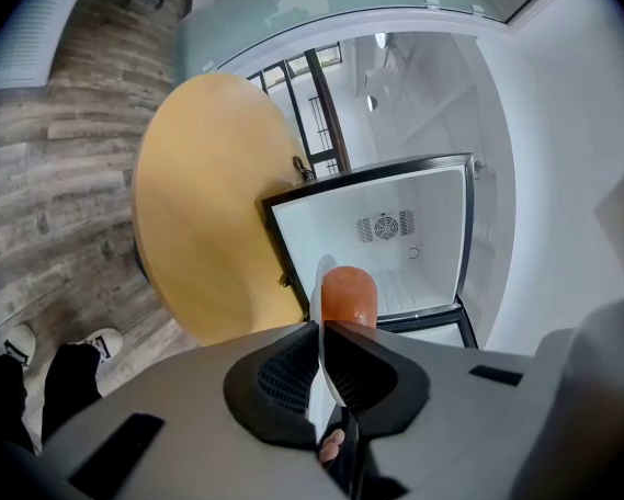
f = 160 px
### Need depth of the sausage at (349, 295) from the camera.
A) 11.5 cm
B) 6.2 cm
A

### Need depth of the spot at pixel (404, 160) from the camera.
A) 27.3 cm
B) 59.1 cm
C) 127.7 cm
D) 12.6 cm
A

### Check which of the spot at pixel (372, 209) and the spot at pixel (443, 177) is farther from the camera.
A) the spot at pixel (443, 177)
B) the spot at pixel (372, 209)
B

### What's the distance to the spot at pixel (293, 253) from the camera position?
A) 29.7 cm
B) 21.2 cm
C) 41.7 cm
C

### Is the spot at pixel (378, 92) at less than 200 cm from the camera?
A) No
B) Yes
A

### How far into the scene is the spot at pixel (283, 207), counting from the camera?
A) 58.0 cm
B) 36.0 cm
B

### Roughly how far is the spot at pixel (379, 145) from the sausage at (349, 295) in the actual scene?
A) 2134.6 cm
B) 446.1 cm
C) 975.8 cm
B

